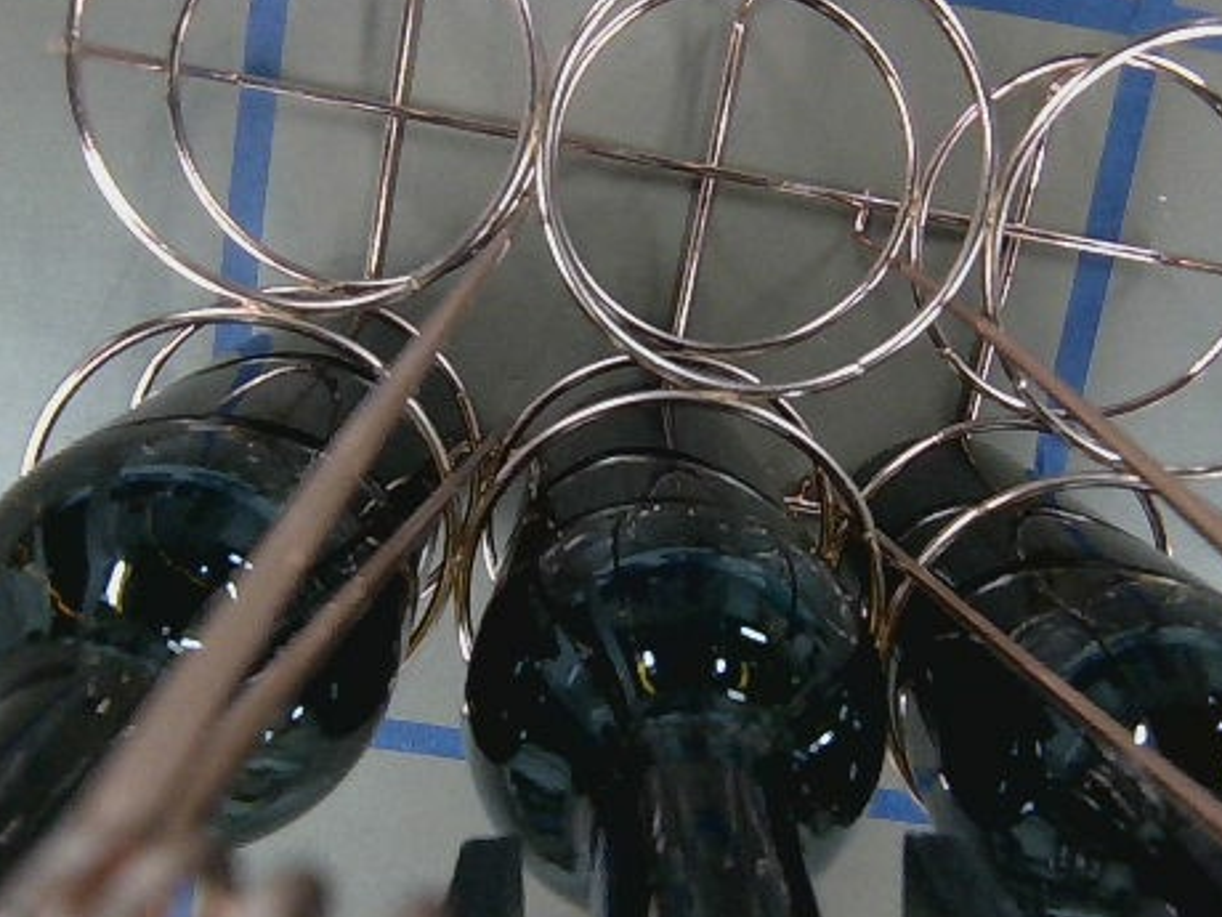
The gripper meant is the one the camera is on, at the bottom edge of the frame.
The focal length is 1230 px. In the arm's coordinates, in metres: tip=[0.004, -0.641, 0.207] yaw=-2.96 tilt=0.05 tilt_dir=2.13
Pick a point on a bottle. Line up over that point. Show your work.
Bottle: at (676, 713)
Going straight down, the gripper lands at: (648, 550)
Gap right in the picture ~ -0.004 m
Gap up in the picture ~ 0.019 m (measured parallel to the ground, though from here the point appears below the landing spot)
Picture right, in the arm's axes = (cos(yaw), sin(yaw)) = (cos(-2.96), sin(-2.96)) = (-0.984, -0.181)
Picture up, in the arm's axes = (-sin(yaw), cos(yaw)) = (0.181, -0.984)
Move = gap right * picture right + gap up * picture up = -0.004 * (-0.984, -0.181) + 0.019 * (0.181, -0.984) = (0.007, -0.018) m
Goal = tip + move = (0.004, -0.641) + (0.007, -0.018) = (0.011, -0.659) m
Length of the move = sqrt(0.007**2 + (-0.018)**2) = 0.019 m
Lined up to begin with (within 0.02 m)? 0.019 < 0.02, so yes
